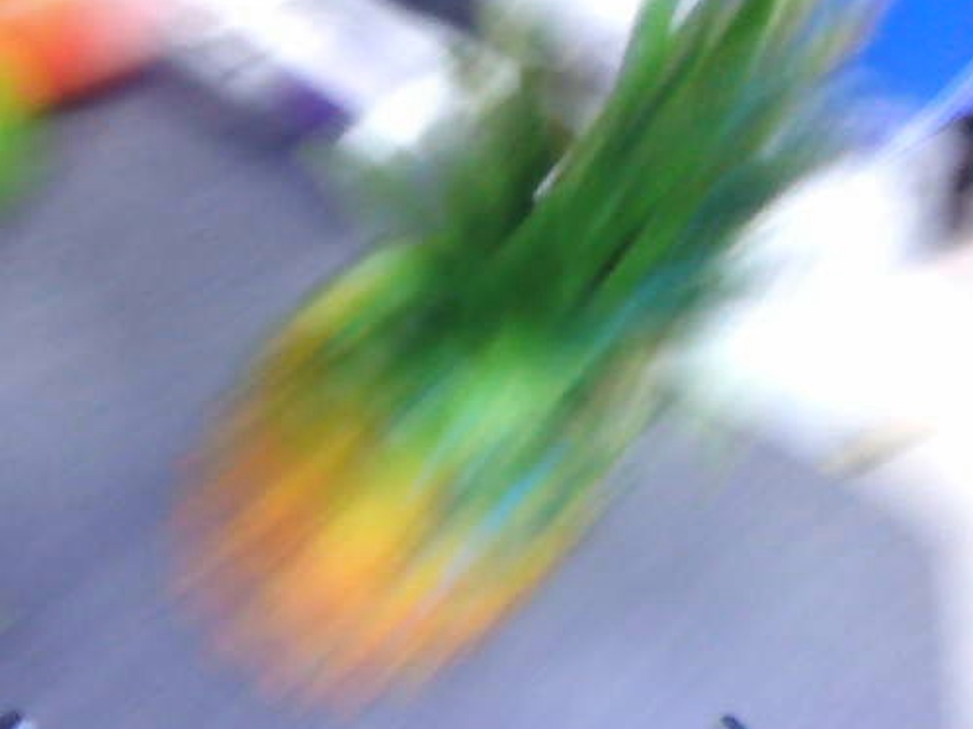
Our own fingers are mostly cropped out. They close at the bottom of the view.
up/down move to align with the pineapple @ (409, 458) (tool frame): 0.04m down
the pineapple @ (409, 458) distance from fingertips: 0.11m
